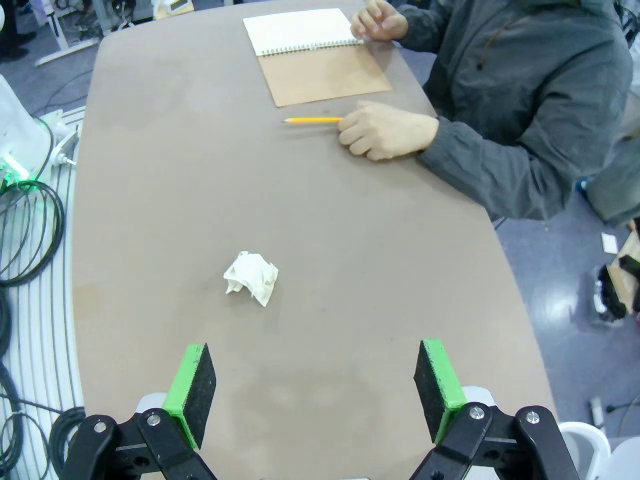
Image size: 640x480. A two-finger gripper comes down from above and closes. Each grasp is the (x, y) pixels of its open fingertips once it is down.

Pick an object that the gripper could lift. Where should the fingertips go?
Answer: [[233, 307], [265, 246]]

